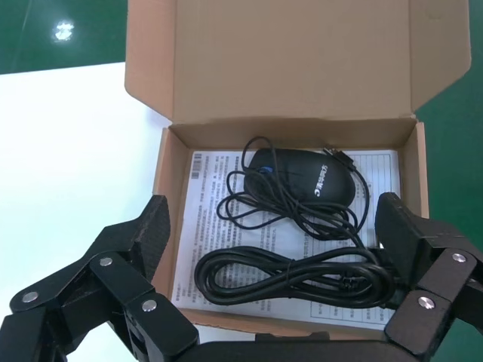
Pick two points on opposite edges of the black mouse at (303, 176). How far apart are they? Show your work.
Physical size: about 9.3 cm
Opposite edges: (251, 169), (353, 183)
Size in pixels = sqrt((353 - 251)^2 + (183 - 169)^2) = 103 px
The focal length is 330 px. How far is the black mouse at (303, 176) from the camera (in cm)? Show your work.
Depth = focal length * physical size / size in pixels = 330 * 9.3 / 103 = 29.8 cm
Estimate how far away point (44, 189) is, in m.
0.409
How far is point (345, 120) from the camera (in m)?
0.278
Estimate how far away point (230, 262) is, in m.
0.297
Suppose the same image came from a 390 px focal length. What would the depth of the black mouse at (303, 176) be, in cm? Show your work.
Depth = focal length * physical size / size in pixels = 390 * 9.3 / 103 = 35.2 cm
